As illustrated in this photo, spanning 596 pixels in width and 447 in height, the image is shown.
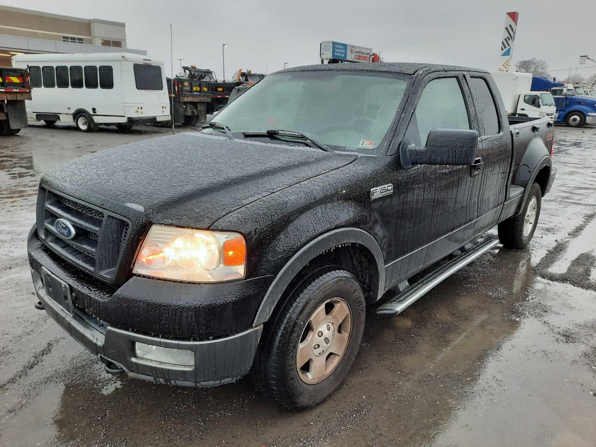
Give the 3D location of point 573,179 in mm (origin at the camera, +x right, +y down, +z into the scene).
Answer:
(5990, -963, 9672)

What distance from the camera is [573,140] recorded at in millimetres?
18172

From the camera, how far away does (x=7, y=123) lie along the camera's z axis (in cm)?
1406

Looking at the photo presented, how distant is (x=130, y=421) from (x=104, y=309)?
770mm

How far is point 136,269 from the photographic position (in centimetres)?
196

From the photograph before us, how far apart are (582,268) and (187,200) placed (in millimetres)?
4355

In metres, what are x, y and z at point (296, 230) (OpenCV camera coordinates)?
(-0.01, 0.03, 2.11)

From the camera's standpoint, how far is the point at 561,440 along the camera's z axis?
2287 millimetres

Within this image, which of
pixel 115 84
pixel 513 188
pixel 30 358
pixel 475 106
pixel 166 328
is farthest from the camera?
pixel 115 84

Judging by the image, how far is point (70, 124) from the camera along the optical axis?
65.3ft

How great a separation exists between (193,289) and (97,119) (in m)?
16.1

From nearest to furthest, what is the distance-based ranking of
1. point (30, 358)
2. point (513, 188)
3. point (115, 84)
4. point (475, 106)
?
point (30, 358) < point (475, 106) < point (513, 188) < point (115, 84)

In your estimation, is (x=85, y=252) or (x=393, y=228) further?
(x=393, y=228)

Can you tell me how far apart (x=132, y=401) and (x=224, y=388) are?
0.52 meters

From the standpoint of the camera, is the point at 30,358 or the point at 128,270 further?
the point at 30,358

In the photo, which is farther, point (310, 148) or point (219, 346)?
point (310, 148)

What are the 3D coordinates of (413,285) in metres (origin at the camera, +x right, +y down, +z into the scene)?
(0.84, 0.45, 3.23)

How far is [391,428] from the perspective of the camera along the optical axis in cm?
237

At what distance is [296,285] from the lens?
7.27ft

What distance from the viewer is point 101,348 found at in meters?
2.05

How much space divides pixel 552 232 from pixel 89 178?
5.63m

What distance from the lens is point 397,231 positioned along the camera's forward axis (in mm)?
2779

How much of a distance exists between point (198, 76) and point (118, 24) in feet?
144
